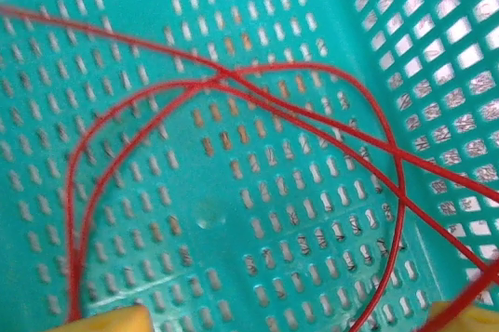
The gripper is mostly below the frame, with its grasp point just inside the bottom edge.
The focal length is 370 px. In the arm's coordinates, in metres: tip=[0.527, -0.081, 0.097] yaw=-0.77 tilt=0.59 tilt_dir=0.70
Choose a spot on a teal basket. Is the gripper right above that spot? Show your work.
Teal basket: at (238, 226)
Going straight down, the gripper lands at: (277, 285)
Gap right in the image ≈ -0.019 m
Gap up in the image ≈ 0.028 m
Image right, in the arm's axes = (cos(yaw), sin(yaw)) = (cos(-0.77), sin(-0.77)) = (0.718, -0.696)
Image up, in the arm's axes = (-sin(yaw), cos(yaw)) = (0.696, 0.718)
Move = gap right * image right + gap up * image up = -0.019 * (0.718, -0.696) + 0.028 * (0.696, 0.718) = (0.006, 0.033) m
Target = tip + move = (0.527, -0.081) + (0.006, 0.033) = (0.533, -0.048) m
Distance to move = sqrt(0.006^2 + 0.033^2) = 0.034 m
Lined up (within 0.02 m)? 0.034 >= 0.02, so no
